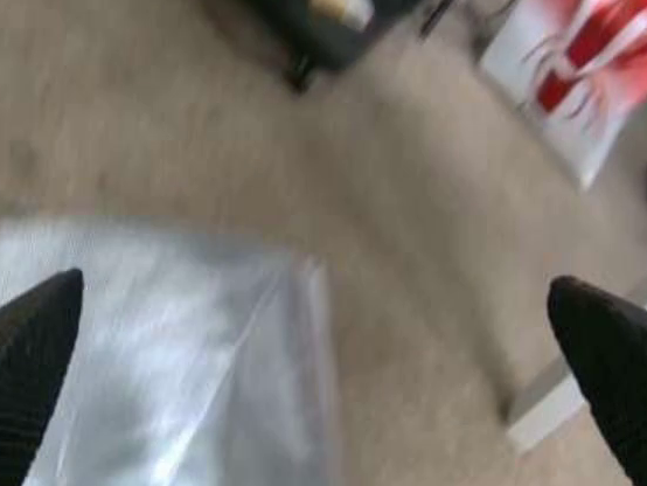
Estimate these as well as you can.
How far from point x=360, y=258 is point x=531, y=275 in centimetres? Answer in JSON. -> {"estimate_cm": 33.2}
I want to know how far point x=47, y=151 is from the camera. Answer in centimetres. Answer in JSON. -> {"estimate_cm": 52.3}
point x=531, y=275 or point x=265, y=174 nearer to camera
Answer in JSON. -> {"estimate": "point x=265, y=174"}
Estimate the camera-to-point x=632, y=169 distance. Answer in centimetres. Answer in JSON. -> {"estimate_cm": 135.9}
